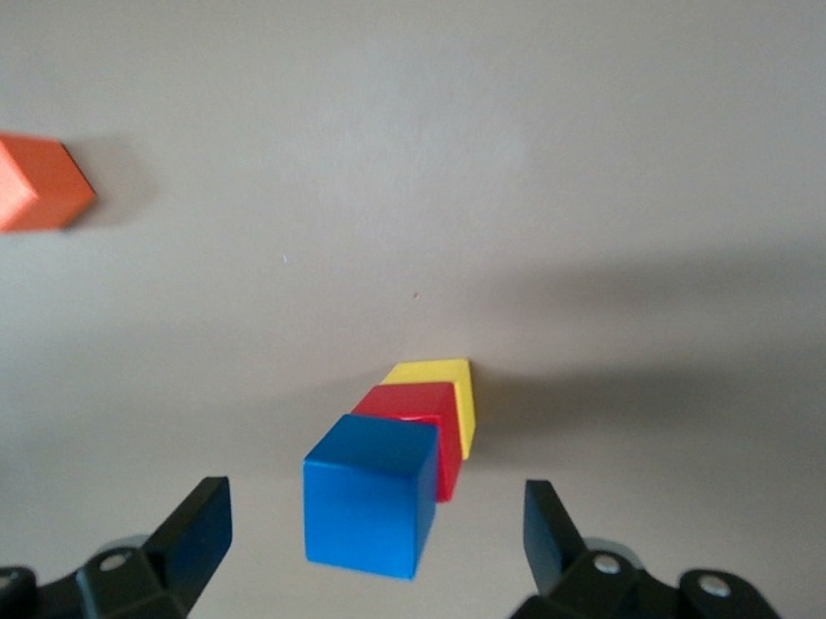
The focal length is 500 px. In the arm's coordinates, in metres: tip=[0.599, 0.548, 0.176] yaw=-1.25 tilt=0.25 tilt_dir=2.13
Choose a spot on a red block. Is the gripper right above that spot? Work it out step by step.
Red block: pixel (422, 402)
Spot straight below the gripper: (414, 438)
Gap right in the picture ~ -0.009 m
Gap up in the picture ~ -0.003 m
Picture right, in the arm's axes = (cos(yaw), sin(yaw)) = (cos(-1.25), sin(-1.25)) = (0.315, -0.949)
Picture up, in the arm's axes = (-sin(yaw), cos(yaw)) = (0.949, 0.315)
Move = gap right * picture right + gap up * picture up = -0.009 * (0.315, -0.949) + (-0.003) * (0.949, 0.315) = (-0.006, 0.008) m
Target = tip + move = (0.599, 0.548) + (-0.006, 0.008) = (0.593, 0.556) m
Distance to move = sqrt((-0.006)**2 + 0.008**2) = 0.010 m
Lined up (within 0.02 m)? 0.010 < 0.02, so yes
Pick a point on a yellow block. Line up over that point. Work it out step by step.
Yellow block: pixel (445, 370)
Spot straight below the gripper: (414, 438)
Gap right in the picture ~ -0.007 m (measured in the arm's xy plane; from this camera angle, the point appears right of the landing spot)
Gap up in the picture ~ -0.004 m
Picture right, in the arm's axes = (cos(yaw), sin(yaw)) = (cos(-1.25), sin(-1.25)) = (0.315, -0.949)
Picture up, in the arm's axes = (-sin(yaw), cos(yaw)) = (0.949, 0.315)
Move = gap right * picture right + gap up * picture up = -0.007 * (0.315, -0.949) + (-0.004) * (0.949, 0.315) = (-0.006, 0.005) m
Target = tip + move = (0.599, 0.548) + (-0.006, 0.005) = (0.593, 0.553) m
Distance to move = sqrt((-0.006)**2 + 0.005**2) = 0.008 m
Already lined up (within 0.02 m)? 0.008 < 0.02, so yes
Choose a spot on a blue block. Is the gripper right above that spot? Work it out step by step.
Blue block: pixel (371, 471)
Spot straight below the gripper: (414, 438)
Gap right in the picture ~ -0.012 m
Gap up in the picture ~ -0.004 m
Picture right, in the arm's axes = (cos(yaw), sin(yaw)) = (cos(-1.25), sin(-1.25)) = (0.315, -0.949)
Picture up, in the arm's axes = (-sin(yaw), cos(yaw)) = (0.949, 0.315)
Move = gap right * picture right + gap up * picture up = -0.012 * (0.315, -0.949) + (-0.004) * (0.949, 0.315) = (-0.008, 0.010) m
Target = tip + move = (0.599, 0.548) + (-0.008, 0.010) = (0.591, 0.558) m
Distance to move = sqrt((-0.008)**2 + 0.010**2) = 0.013 m
Lined up (within 0.02 m)? 0.013 < 0.02, so yes
